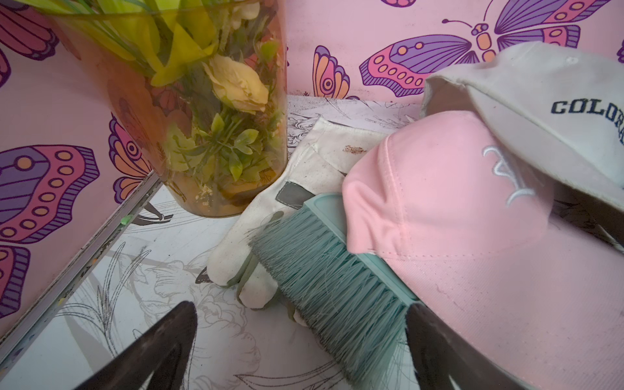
If someone denied that the white glove at column 303, row 162 is nearer the camera than the teal brush at column 324, row 277, would they be right or wrong?
Answer:
right
In image coordinates where y increases downward, which object has the bigger y value: the teal brush at column 324, row 277 or the white glove at column 303, row 162?
Answer:
the teal brush
Pulled directly away from the camera, would the teal brush at column 324, row 277 lead the way ahead of the white glove at column 303, row 162?
Answer:
no
